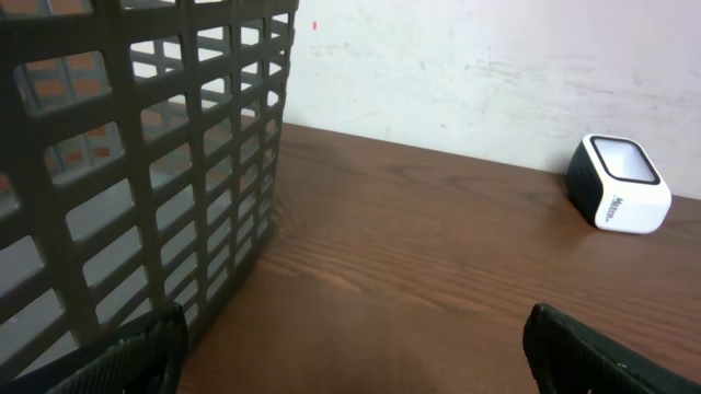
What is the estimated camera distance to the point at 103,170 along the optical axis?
119 mm

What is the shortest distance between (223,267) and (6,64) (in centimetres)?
19.2

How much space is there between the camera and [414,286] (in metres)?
0.34

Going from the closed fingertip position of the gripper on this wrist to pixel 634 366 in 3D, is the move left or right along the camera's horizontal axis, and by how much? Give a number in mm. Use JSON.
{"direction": "right", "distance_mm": 50}

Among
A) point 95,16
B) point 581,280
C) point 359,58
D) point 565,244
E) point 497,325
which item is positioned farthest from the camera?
point 359,58

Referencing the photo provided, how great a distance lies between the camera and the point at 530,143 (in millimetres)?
576

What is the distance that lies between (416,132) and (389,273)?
12.66 inches

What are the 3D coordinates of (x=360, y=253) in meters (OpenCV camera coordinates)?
(0.008, 0.058, 0.371)

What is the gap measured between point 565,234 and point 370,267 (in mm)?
262

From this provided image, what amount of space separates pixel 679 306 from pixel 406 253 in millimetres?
277

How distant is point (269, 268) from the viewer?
33.9 cm

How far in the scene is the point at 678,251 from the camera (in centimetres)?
43.6

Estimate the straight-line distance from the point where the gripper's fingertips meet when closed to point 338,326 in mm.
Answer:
211

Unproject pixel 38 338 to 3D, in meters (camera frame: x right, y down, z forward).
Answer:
(-0.104, 0.047, 0.117)

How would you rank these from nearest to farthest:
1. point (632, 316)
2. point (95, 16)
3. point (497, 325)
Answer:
point (95, 16), point (497, 325), point (632, 316)

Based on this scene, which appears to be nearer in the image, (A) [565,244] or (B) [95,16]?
(B) [95,16]

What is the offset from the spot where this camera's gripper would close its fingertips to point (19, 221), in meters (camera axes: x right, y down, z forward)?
(-0.090, -0.027, 0.000)

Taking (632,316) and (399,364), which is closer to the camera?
(399,364)

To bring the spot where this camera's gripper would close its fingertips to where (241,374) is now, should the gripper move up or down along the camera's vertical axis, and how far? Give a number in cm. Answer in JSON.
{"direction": "down", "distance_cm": 9.2}

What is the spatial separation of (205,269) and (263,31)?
0.485 feet

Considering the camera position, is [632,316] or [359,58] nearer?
[632,316]

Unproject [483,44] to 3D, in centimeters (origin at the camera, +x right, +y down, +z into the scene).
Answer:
(19.1, -22.5, 52.0)

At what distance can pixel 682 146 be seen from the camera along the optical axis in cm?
53.2

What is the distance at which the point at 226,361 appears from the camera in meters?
0.26

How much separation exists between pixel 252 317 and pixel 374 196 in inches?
9.03

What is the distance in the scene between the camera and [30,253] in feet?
0.98

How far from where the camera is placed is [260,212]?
0.29 meters
